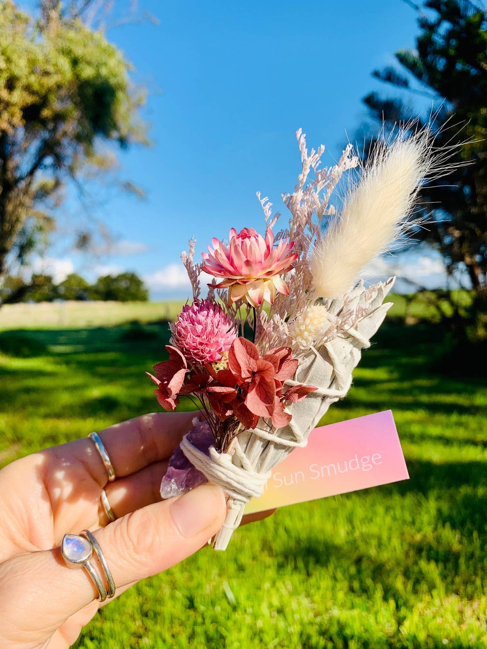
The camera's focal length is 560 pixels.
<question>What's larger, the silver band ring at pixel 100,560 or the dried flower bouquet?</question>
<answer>the dried flower bouquet</answer>
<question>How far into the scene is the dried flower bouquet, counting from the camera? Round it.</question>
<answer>about 16 cm</answer>
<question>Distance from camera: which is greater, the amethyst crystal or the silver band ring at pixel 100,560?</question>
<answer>the amethyst crystal</answer>
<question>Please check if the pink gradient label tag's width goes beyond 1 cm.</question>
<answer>yes</answer>
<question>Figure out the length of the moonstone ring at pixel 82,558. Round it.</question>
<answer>about 2 cm</answer>
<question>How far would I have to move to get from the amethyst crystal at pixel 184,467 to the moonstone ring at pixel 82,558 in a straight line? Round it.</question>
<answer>about 4 cm</answer>
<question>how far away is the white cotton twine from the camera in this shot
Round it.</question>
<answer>about 17 cm</answer>
